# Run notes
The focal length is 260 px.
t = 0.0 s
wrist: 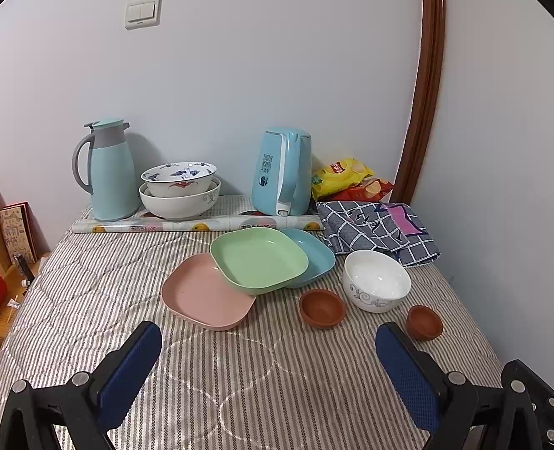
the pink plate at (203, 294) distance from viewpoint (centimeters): 38
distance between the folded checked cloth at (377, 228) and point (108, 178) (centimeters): 63
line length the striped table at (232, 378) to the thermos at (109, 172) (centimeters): 50
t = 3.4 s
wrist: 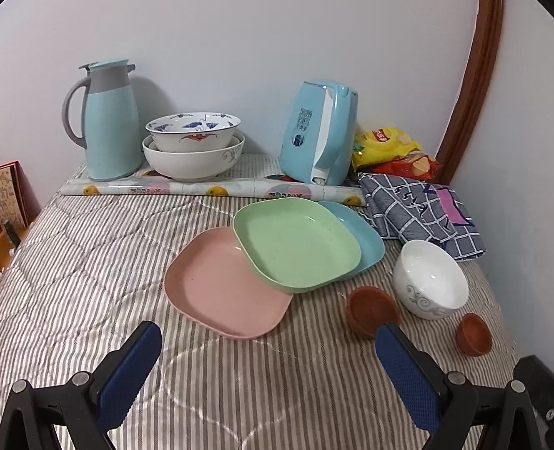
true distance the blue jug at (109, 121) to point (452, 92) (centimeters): 83
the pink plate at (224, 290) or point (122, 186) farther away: point (122, 186)
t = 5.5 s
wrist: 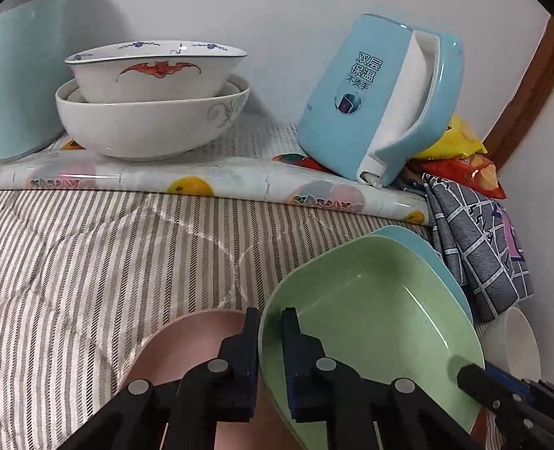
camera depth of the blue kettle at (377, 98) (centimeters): 22
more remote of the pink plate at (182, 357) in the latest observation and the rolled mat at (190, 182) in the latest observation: rolled mat
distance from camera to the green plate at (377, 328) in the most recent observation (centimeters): 14
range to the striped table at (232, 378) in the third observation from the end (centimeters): 27
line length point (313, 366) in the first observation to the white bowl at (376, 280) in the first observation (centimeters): 20
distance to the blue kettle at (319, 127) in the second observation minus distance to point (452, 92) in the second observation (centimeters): -10
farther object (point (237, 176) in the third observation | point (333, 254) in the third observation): point (237, 176) in the third observation
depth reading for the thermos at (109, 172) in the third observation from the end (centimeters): 48
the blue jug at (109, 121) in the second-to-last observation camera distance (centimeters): 37
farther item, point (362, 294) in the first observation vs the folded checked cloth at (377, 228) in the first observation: folded checked cloth at (377, 228) in the first observation
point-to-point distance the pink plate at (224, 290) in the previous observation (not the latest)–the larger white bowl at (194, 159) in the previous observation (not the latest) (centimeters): 22
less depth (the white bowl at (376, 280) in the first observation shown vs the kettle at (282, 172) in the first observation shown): white bowl
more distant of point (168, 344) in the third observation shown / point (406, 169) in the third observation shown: point (406, 169) in the third observation shown
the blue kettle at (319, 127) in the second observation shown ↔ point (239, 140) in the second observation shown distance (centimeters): 16
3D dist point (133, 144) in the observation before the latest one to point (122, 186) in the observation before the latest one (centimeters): 10
